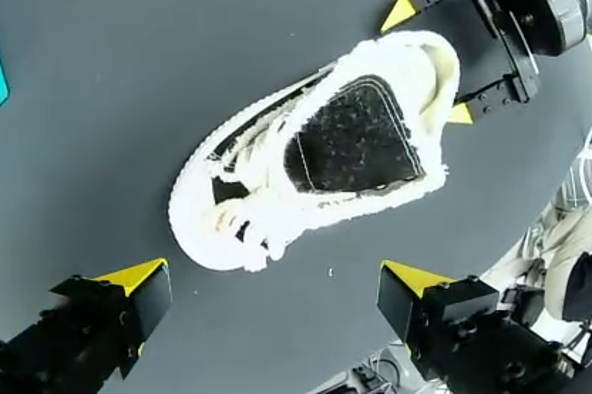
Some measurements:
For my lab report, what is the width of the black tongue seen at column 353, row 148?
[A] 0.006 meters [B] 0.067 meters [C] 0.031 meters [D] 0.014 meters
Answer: B
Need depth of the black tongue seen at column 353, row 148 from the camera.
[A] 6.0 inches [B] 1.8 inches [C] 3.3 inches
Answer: A
